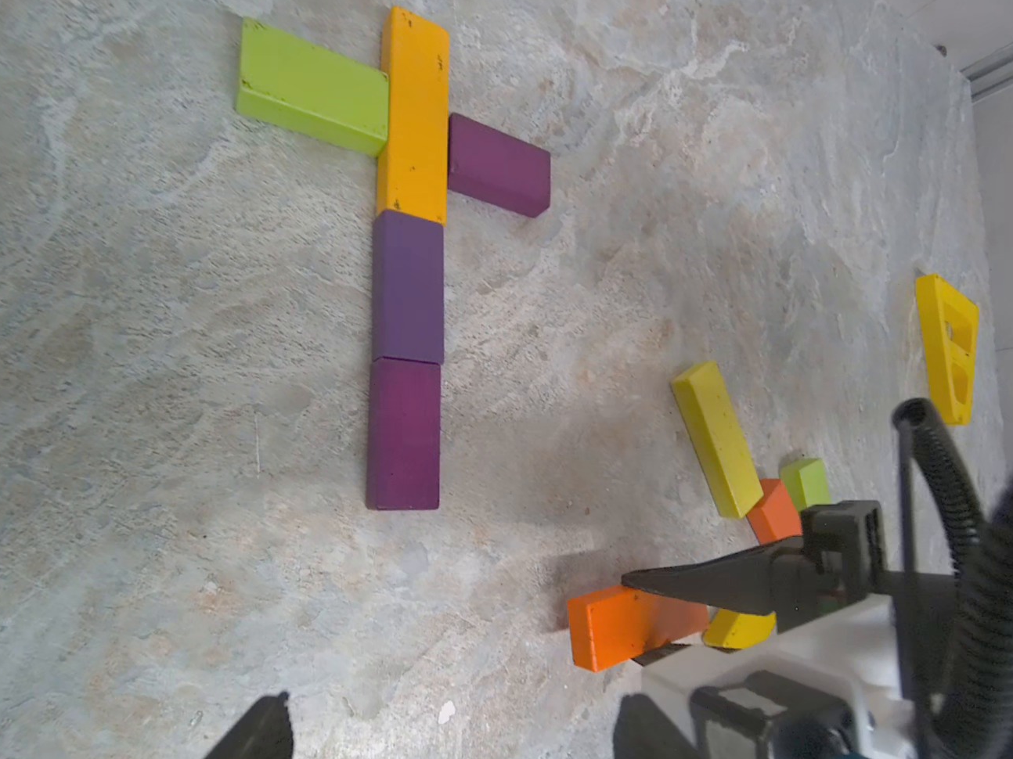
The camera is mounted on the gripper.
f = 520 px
Width-wise, the purple block at (497, 163) comes in at 3.2 cm.
The yellow-orange block at (413, 113) lies at roughly 23.2 cm from the camera.
Along the camera's viewing axis, the lime green block at (313, 88) is 21.0 cm out.
